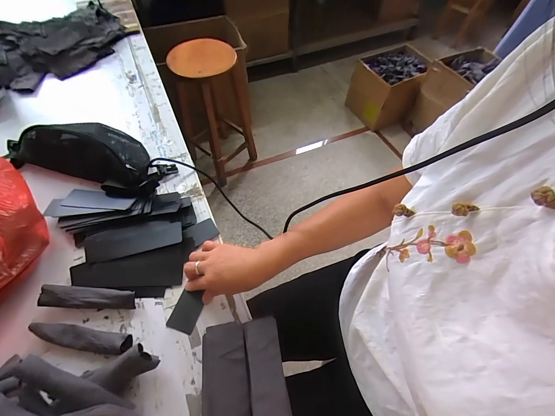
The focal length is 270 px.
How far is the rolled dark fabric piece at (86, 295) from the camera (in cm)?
45.1
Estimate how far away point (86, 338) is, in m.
0.408
